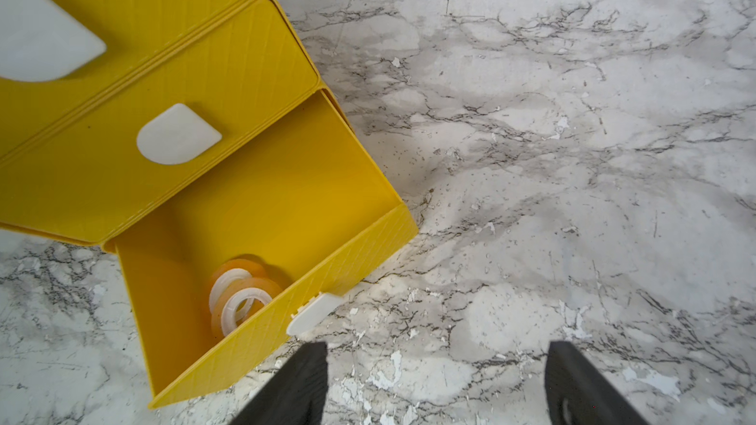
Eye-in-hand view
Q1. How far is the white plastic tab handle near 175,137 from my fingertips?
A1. 19.5 centimeters.

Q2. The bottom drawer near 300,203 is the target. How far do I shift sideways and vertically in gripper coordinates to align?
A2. Left by 11.6 centimeters, then down by 6.2 centimeters.

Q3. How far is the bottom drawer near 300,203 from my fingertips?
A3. 23.1 centimeters.

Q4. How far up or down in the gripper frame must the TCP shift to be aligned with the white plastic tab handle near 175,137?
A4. Up by 2.2 centimeters.

